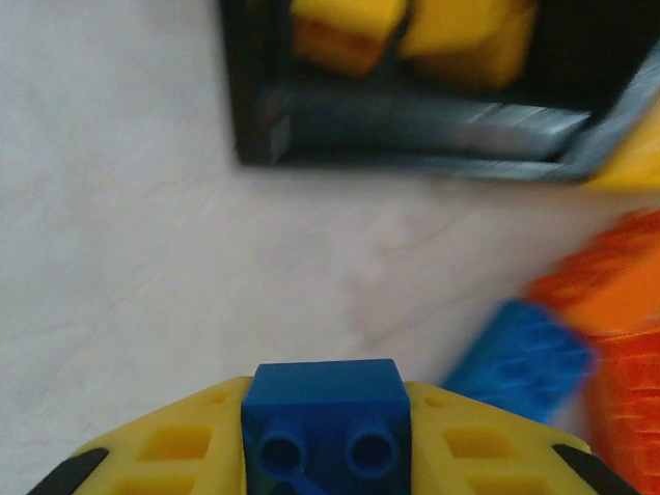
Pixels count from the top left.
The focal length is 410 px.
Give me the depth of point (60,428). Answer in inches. 5.8 in
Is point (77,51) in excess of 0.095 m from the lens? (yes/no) yes
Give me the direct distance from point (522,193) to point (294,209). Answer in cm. 9.3 cm
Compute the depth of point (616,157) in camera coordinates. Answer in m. 0.126 m
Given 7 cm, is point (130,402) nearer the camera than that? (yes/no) no
